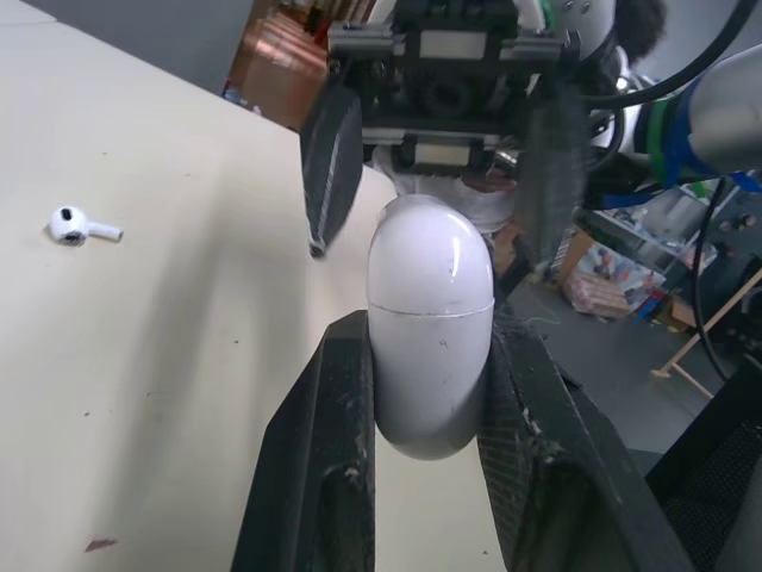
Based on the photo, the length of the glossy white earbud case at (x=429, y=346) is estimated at 43 mm.
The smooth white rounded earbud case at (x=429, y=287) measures 19 mm across.
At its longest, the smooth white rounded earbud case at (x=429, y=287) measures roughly 44 mm.
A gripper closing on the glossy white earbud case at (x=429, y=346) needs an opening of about 19 mm.
